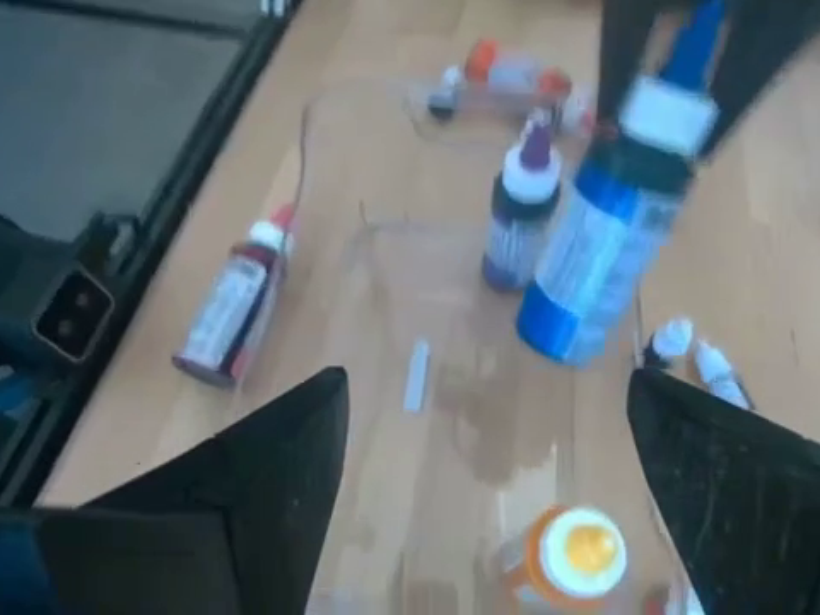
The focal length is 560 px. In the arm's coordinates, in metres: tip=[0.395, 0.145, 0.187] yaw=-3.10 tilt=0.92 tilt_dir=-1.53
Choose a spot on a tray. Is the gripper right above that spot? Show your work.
Tray: pixel (339, 188)
Where the gripper would land: (459, 553)
Gap right in the picture ≈ -0.081 m
Gap up in the picture ≈ 0.234 m
Picture right, in the arm's axes = (cos(yaw), sin(yaw)) = (cos(-3.10), sin(-3.10)) = (-0.999, -0.042)
Picture up, in the arm's axes = (-sin(yaw), cos(yaw)) = (0.042, -0.999)
Move = gap right * picture right + gap up * picture up = -0.081 * (-0.999, -0.042) + 0.234 * (0.042, -0.999) = (0.091, -0.230) m
Target = tip + move = (0.395, 0.145) + (0.091, -0.230) = (0.486, -0.085) m
Length of the move = sqrt(0.091^2 + (-0.230)^2) = 0.247 m
Lined up (within 0.02 m)? 0.247 >= 0.02, so no
